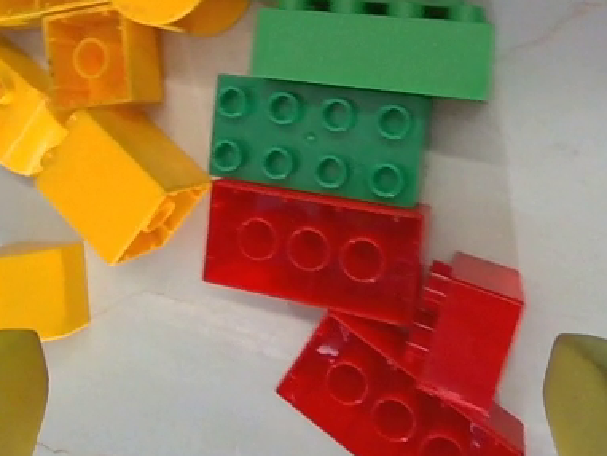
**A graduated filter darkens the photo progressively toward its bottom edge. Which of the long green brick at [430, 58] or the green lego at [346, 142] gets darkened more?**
the green lego

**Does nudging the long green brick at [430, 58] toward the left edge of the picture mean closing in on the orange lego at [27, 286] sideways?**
yes

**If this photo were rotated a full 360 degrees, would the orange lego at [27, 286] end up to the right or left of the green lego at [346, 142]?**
left

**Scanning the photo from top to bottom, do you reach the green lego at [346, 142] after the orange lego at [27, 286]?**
no

